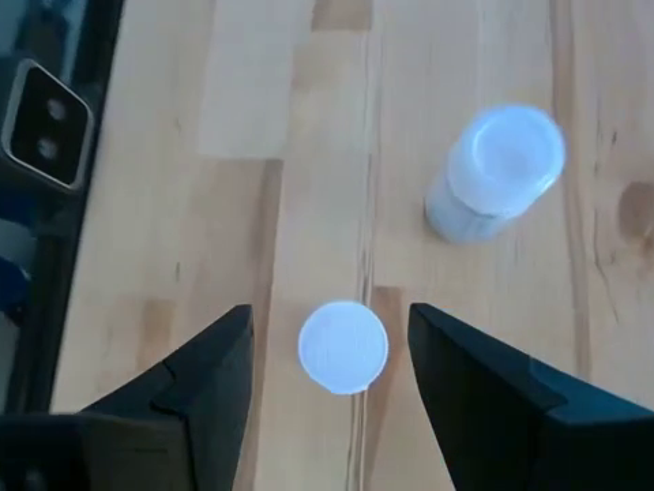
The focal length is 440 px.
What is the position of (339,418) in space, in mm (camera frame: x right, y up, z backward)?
(5, -71, -182)

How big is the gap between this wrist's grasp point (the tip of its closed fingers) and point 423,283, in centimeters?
9.1

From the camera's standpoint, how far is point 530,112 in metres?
0.142

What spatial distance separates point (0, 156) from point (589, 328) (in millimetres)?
239

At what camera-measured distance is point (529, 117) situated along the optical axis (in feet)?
0.465

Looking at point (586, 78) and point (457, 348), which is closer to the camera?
point (457, 348)

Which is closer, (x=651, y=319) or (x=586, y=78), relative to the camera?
(x=651, y=319)

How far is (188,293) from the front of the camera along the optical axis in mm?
195

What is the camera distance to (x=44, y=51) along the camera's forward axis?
20.3cm

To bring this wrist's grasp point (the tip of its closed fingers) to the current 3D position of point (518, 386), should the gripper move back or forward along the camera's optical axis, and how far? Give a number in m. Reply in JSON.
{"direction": "back", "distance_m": 0.043}

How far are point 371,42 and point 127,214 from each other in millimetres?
145

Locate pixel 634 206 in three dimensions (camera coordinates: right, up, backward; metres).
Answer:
(0.130, 0.017, -0.196)

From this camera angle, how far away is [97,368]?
0.621 ft

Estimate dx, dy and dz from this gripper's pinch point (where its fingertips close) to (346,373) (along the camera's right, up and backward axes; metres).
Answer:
(0.003, -0.018, -0.020)

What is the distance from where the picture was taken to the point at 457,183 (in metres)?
0.153

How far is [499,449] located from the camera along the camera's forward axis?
70mm

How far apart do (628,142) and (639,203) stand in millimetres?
28

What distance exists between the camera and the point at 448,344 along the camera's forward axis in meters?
0.085

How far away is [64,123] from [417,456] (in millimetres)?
204

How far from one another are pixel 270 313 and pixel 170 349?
0.047 meters

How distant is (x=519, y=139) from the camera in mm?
142

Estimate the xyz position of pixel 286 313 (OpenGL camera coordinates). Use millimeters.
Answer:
(-18, -29, -192)

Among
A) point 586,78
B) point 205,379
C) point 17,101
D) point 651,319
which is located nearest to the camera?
point 205,379

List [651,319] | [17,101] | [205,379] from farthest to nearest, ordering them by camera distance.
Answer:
[651,319], [17,101], [205,379]

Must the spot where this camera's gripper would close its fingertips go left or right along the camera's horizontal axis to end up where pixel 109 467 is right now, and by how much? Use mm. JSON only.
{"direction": "left", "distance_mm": 23}

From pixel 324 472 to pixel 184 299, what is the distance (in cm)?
9.4
